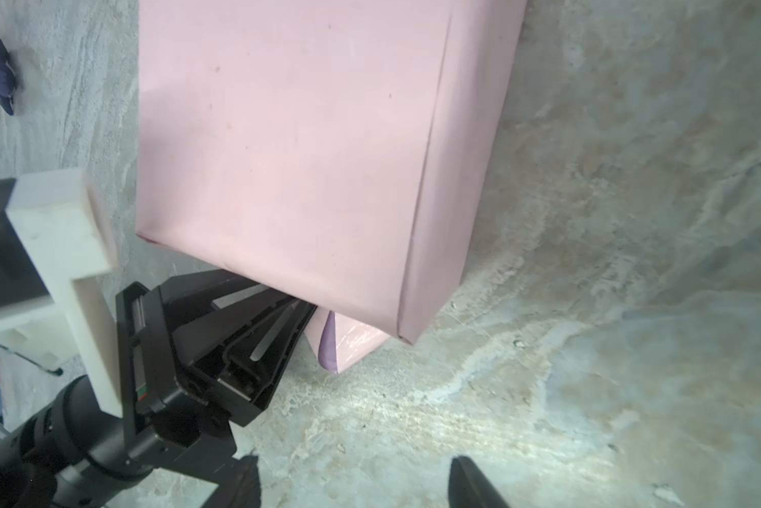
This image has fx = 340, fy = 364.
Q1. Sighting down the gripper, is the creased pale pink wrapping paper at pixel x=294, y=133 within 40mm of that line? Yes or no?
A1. No

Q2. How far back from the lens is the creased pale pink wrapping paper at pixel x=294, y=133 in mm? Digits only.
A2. 124

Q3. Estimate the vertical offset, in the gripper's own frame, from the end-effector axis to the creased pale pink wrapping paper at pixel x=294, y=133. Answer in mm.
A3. up: 77

